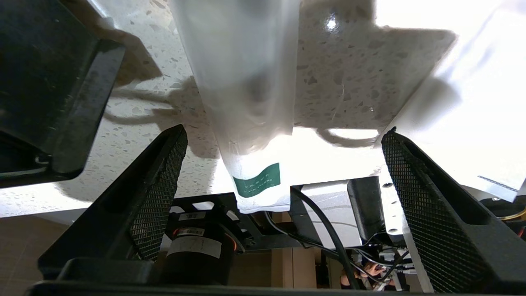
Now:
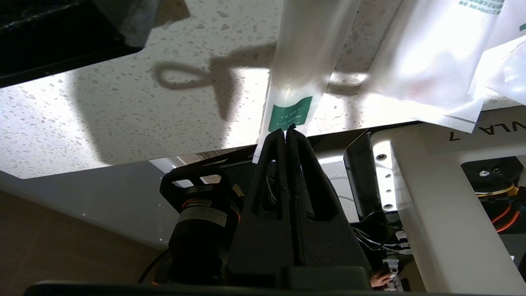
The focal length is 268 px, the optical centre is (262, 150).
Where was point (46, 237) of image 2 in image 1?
[35, 247]
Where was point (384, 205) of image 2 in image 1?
[388, 229]
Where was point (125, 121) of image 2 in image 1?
[97, 172]
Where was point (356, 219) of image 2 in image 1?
[359, 243]
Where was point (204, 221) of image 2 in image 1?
[197, 253]
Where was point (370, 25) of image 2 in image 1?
[395, 83]
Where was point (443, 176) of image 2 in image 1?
hidden
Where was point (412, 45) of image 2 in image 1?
[447, 107]
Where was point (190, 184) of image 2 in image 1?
[181, 210]
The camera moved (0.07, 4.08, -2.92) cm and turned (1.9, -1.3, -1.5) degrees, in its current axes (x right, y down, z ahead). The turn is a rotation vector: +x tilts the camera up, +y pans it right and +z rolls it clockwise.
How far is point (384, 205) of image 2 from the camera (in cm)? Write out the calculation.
In image 1: (388, 229)
Lens distortion: small
With the camera's turn undone = (388, 229) rotated by (-1.9, 1.3, 1.5) degrees = (395, 243)
Shift in y = 243 − 205 = 38 px
Pixels from centre = 243 − 150 = 93 px
Depth = (focal length × move down − pixels from centre × move ahead) ÷ shift = (268 × 4.08 − 93 × (-2.92)) ÷ 38 = (1093.44 − (-271.56)) ÷ 38 = 1365 ÷ 38 = 35.9 cm
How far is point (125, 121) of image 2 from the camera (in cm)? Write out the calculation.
In image 1: (97, 172)
Lens distortion: small
With the camera's turn undone = (97, 172) rotated by (-1.9, 1.3, 1.5) degrees = (104, 176)
Shift in y = 176 − 121 = 55 px
Pixels from centre = 176 − 150 = 26 px
Depth = (focal length × move down − pixels from centre × move ahead) ÷ shift = (268 × 4.08 − 26 × (-2.92)) ÷ 55 = (1093.44 − (-75.92)) ÷ 55 = 1169.36 ÷ 55 = 21.3 cm
